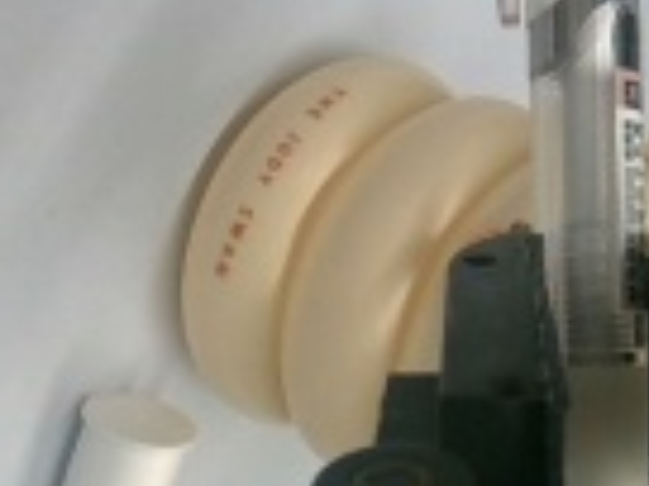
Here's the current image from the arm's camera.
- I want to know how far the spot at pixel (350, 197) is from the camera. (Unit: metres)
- ~0.230 m
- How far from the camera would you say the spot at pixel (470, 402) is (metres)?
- ~0.074 m
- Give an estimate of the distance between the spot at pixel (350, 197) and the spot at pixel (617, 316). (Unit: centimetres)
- ~14.6 cm
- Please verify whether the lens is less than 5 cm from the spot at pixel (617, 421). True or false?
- false
